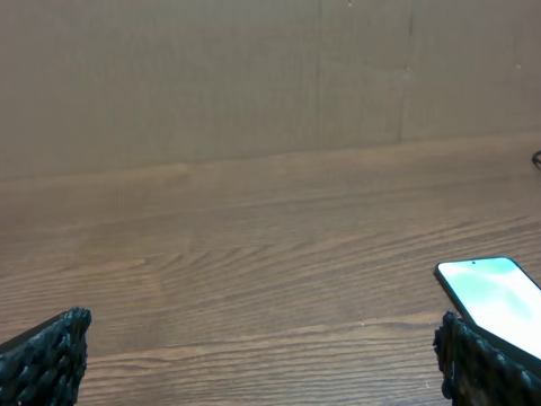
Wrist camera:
Input: Which sits further from the lens, the spot at pixel (222, 356) or the spot at pixel (264, 100)?
Output: spot at pixel (264, 100)
Input: From where this photo was taken, how far away is the spot at pixel (405, 179)? Use mm. Roughly is fine. Number only.
Output: 519
Input: distance camera the spot at pixel (207, 97)
Use mm. Roughly is fine. Number only.
Output: 569
Input: Let me check the distance from the spot at pixel (324, 113) to the spot at pixel (103, 18). Use mm. Roughly is fine. Number only.
Output: 352
Input: Does the gap between the lens and the spot at pixel (324, 113) exceed 800 millimeters?
Output: no
